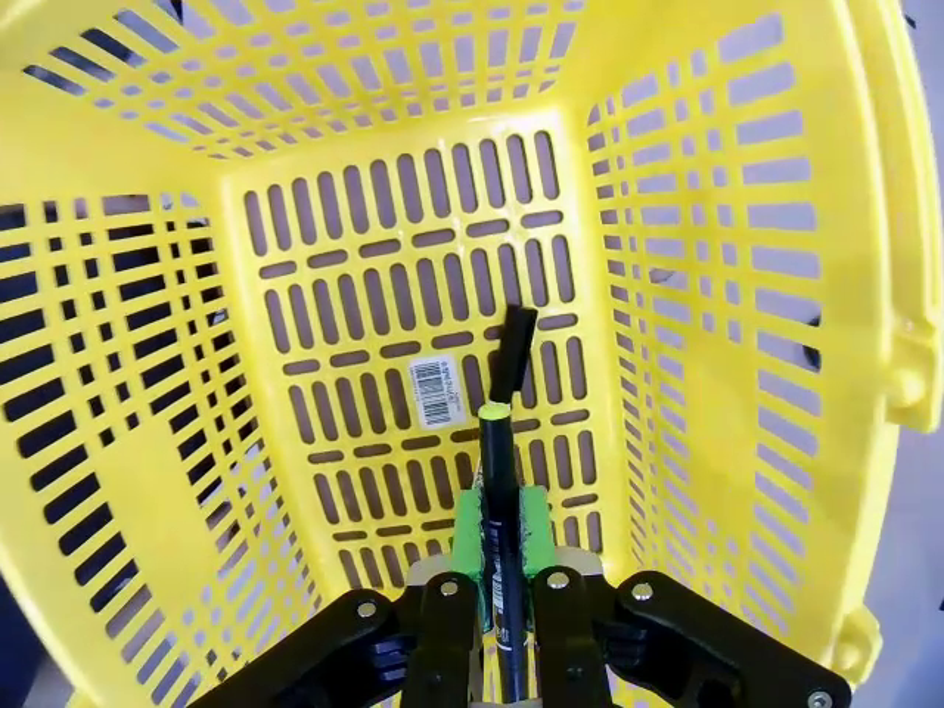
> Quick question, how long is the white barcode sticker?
About 39 mm
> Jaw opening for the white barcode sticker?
About 24 mm
